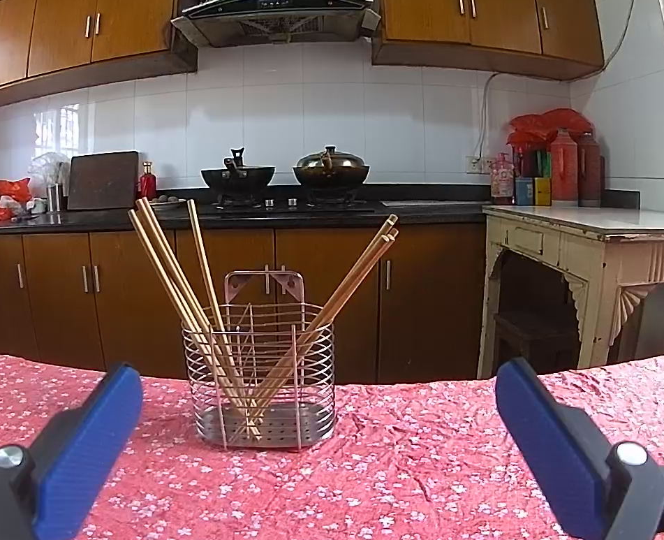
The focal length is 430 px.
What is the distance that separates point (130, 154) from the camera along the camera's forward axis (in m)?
1.913

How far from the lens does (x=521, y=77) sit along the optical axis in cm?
191.7

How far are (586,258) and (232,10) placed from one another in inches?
59.53

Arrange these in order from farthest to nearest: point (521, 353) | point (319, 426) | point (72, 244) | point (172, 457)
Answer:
point (72, 244)
point (521, 353)
point (319, 426)
point (172, 457)

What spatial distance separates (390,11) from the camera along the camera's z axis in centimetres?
151.0

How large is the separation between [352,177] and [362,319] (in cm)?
56.0

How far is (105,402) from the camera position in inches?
3.48

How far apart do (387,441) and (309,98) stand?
1.816 m

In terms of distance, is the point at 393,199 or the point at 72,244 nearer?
the point at 72,244

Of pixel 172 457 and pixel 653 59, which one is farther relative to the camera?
pixel 653 59

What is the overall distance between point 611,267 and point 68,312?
183.8cm

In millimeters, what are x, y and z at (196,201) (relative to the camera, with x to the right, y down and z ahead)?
(-646, -323, 1965)

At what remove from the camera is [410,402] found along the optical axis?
49.3cm

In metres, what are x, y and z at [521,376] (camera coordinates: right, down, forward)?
(0.047, 0.027, 0.098)

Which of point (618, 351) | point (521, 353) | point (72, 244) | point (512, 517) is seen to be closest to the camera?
point (512, 517)

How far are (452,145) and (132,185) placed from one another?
1.584 meters

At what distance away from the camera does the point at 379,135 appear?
77.53 inches

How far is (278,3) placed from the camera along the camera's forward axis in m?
1.439

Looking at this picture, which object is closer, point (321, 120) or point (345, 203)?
point (345, 203)

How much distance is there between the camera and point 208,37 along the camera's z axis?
5.587 feet

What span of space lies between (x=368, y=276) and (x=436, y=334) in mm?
350

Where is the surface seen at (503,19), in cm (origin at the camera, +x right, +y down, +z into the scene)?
(75.5, -107.1, 152.2)

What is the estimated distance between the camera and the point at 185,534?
0.886ft
